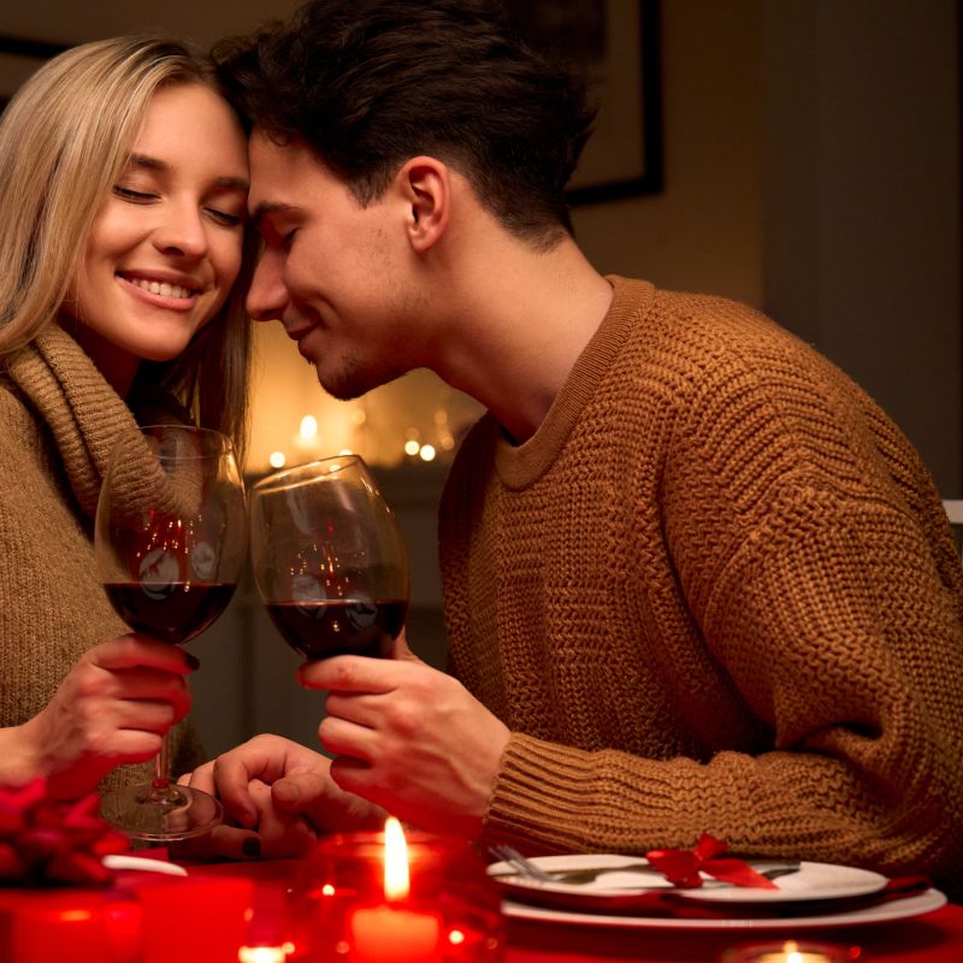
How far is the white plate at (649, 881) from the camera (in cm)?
93.6
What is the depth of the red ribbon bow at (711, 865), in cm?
93.9
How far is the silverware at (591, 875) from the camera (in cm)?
97.7
